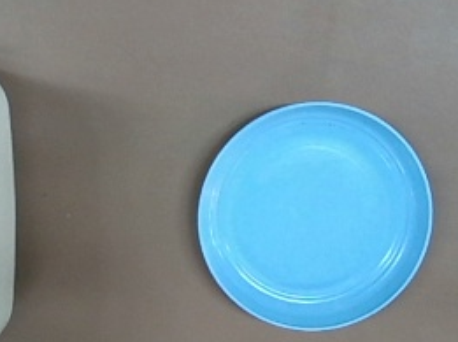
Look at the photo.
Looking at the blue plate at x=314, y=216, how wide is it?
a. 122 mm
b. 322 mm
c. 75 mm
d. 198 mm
d
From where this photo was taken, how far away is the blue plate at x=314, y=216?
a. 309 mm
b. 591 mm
b
